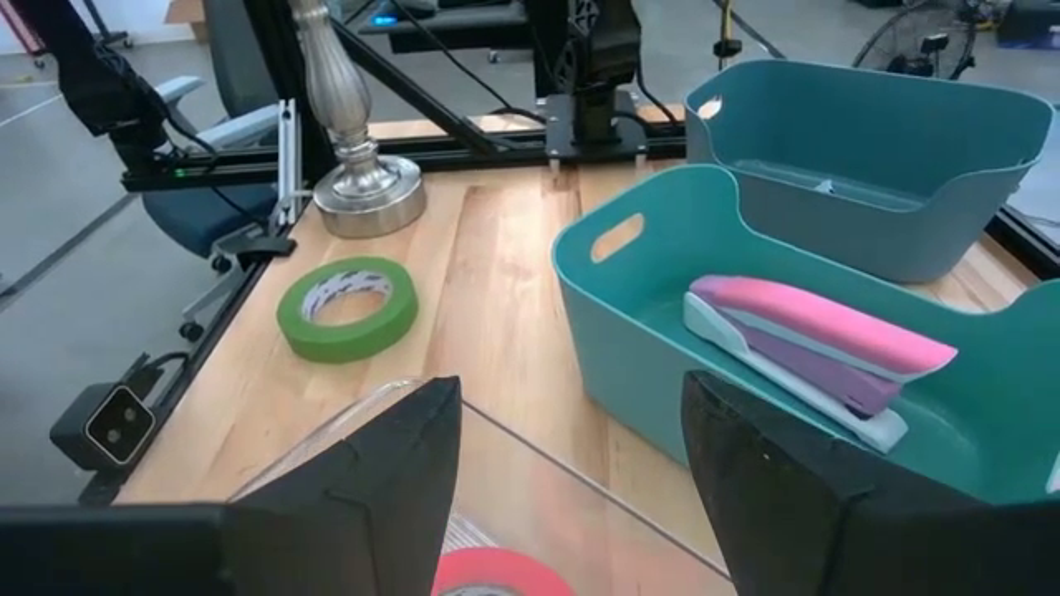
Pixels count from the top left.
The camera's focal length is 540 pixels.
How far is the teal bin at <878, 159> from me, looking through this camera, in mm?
~555mm.
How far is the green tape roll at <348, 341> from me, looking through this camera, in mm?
~438mm.
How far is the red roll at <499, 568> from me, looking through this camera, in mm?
~281mm.
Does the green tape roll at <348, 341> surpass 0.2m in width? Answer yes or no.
No.
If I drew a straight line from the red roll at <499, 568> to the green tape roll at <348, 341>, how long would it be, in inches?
~9.1in.
